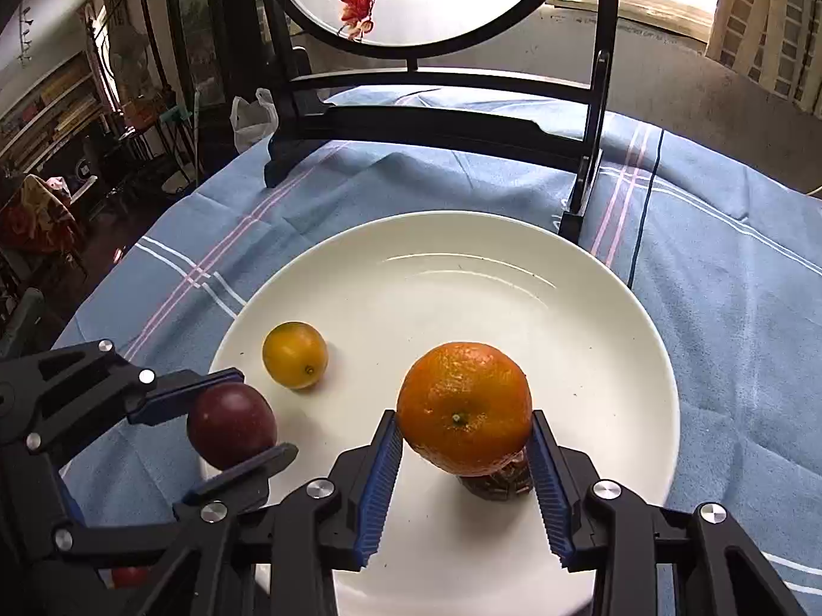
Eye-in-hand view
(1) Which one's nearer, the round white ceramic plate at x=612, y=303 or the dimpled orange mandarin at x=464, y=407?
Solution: dimpled orange mandarin
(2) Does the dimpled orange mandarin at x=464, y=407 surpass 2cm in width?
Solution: Yes
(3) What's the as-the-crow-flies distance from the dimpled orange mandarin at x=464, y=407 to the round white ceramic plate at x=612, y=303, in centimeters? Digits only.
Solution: 13.9
